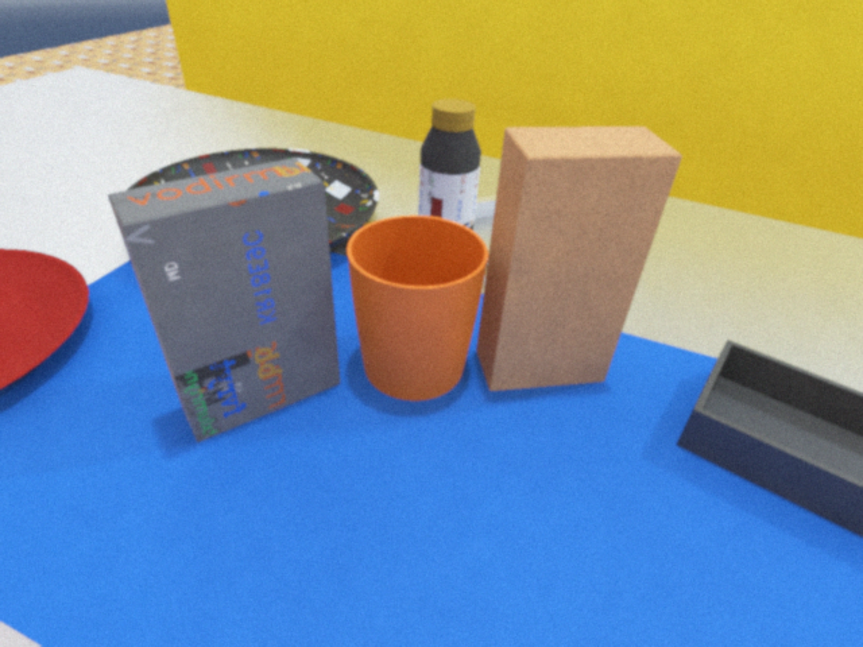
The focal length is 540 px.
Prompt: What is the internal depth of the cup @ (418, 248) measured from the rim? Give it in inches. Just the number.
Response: 3

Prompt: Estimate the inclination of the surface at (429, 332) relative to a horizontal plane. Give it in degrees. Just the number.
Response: 86

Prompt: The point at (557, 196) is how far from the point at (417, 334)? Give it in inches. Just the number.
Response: 4

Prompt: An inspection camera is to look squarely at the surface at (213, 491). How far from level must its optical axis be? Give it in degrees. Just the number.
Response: 90

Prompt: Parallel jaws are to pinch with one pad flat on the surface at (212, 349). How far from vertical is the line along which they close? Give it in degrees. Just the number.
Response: 90

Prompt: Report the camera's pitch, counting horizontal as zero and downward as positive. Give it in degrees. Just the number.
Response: 39

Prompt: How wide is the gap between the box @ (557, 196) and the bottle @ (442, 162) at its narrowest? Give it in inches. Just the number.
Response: 5

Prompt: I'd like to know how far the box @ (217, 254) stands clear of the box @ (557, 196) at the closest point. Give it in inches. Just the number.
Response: 3

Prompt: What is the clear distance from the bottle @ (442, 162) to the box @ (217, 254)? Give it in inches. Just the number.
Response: 6

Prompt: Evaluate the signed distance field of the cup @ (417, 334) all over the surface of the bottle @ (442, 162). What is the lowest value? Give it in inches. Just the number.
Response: 4

